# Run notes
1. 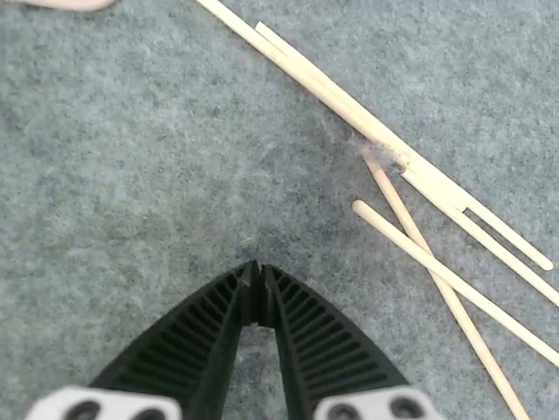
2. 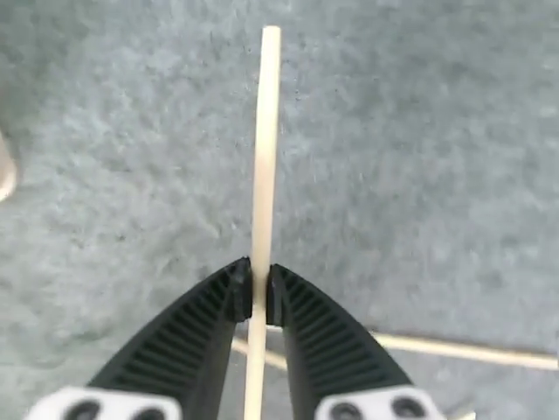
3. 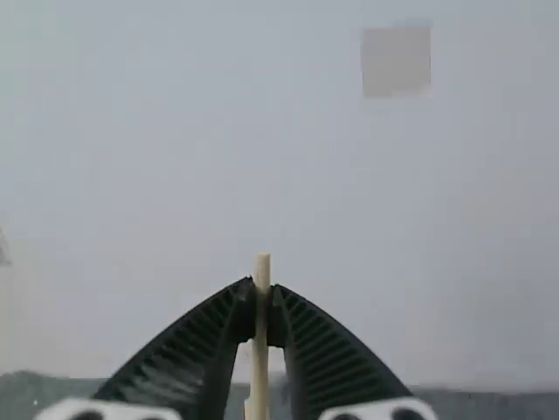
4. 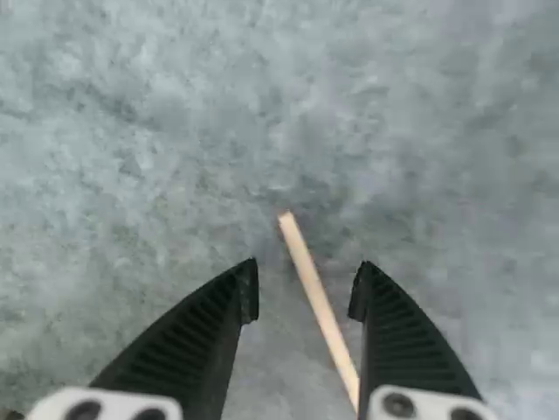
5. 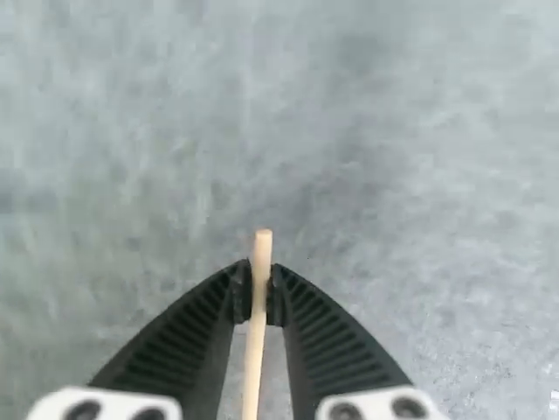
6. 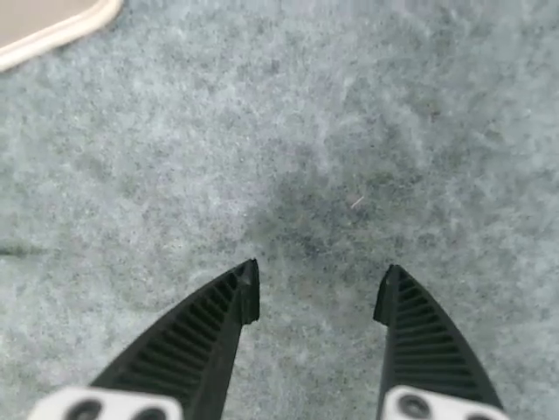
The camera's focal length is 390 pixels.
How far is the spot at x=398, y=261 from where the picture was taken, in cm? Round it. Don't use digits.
fourteen centimetres
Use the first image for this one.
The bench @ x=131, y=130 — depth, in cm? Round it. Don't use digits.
fifteen centimetres
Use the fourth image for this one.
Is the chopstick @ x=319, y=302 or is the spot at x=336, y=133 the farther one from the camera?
the chopstick @ x=319, y=302
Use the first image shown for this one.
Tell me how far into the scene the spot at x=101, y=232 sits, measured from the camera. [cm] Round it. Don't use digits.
fourteen centimetres
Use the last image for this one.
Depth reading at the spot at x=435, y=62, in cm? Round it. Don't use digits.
thirteen centimetres
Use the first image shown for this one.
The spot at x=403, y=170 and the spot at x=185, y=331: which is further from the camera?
the spot at x=403, y=170
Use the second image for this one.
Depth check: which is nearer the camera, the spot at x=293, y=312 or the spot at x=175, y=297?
the spot at x=293, y=312
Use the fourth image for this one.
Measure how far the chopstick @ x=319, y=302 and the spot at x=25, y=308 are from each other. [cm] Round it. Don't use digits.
ten centimetres
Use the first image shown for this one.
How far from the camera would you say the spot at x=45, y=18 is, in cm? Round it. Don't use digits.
fifteen centimetres
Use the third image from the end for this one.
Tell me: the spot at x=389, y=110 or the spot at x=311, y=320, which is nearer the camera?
the spot at x=389, y=110
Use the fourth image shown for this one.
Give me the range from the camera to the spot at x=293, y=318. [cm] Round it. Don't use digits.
fourteen centimetres
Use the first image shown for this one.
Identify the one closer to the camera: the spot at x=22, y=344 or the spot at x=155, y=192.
the spot at x=22, y=344
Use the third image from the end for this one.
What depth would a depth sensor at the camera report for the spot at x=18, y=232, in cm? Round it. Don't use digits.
twelve centimetres
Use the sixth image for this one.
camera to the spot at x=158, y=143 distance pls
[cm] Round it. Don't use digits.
fourteen centimetres
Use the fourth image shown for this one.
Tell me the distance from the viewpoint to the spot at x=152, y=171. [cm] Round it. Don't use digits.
twelve centimetres
